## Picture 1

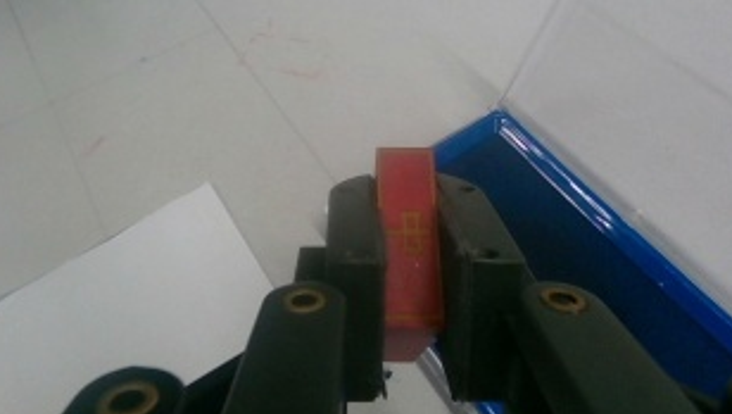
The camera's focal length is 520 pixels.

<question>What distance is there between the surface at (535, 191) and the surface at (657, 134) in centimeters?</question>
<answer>About 7.3 cm.</answer>
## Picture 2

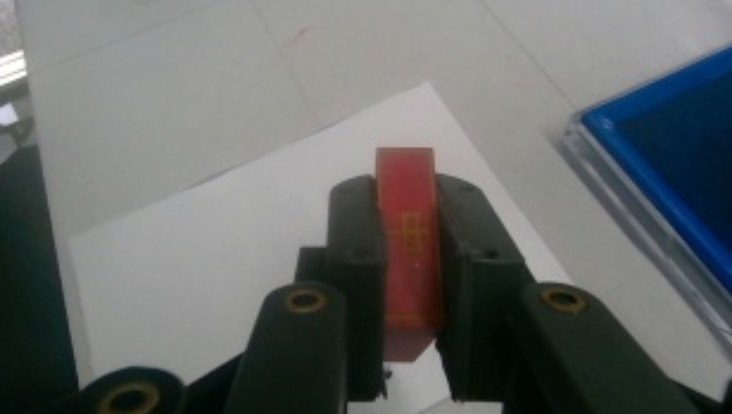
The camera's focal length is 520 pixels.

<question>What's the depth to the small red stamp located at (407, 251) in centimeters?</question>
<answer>About 9.1 cm.</answer>
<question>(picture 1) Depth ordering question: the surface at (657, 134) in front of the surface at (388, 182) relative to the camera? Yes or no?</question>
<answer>No.</answer>
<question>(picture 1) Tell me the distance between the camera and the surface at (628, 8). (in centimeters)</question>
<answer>About 26.2 cm.</answer>
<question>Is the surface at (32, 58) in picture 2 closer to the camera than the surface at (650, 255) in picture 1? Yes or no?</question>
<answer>No.</answer>
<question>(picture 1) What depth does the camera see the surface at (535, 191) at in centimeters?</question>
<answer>About 19.2 cm.</answer>
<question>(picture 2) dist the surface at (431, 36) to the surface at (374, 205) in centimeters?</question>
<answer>About 14.9 cm.</answer>
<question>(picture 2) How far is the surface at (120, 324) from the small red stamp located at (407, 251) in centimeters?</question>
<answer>About 12.4 cm.</answer>
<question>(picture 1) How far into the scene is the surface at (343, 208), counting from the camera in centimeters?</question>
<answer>About 9.3 cm.</answer>
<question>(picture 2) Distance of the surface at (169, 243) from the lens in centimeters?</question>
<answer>About 18.3 cm.</answer>
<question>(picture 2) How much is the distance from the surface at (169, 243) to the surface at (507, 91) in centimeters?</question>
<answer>About 14.1 cm.</answer>
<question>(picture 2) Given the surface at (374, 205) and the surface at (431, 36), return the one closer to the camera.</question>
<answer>The surface at (374, 205).</answer>
